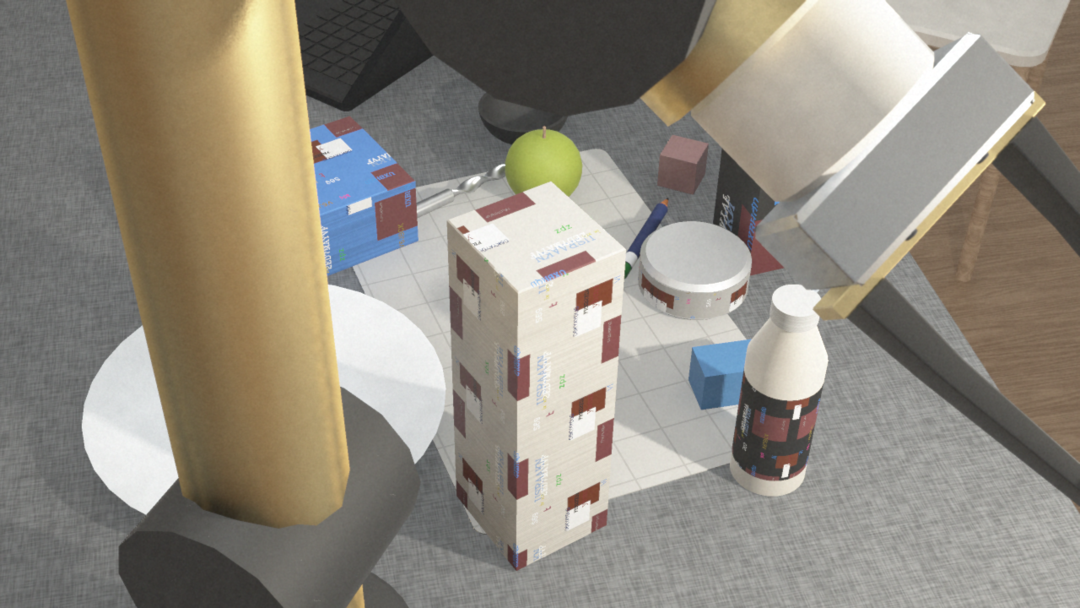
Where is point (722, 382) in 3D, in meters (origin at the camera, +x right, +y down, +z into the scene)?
(0.127, 0.055, 0.981)

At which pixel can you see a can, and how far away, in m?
[694,270], 1.056 m

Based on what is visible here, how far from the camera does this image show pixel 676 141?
119.1cm

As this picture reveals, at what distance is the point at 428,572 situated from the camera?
34.81 inches

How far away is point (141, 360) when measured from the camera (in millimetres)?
1003

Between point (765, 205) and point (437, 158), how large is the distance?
1.012 ft

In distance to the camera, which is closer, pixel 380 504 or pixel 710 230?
pixel 380 504

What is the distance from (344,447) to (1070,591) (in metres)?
0.48

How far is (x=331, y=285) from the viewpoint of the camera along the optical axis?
1.06 m

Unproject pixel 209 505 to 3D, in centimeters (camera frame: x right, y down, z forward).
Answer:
(-15.5, 9.4, 66.0)

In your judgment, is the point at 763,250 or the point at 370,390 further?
the point at 763,250

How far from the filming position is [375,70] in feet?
4.03

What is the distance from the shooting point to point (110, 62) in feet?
1.66

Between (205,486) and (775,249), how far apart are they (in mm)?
317

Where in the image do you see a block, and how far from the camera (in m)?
(683, 164), 1.173 m

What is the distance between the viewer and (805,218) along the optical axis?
427mm

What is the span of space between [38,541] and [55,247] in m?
0.31

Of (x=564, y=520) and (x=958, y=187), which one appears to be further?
(x=564, y=520)

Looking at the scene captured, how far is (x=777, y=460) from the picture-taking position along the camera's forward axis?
91.2 centimetres
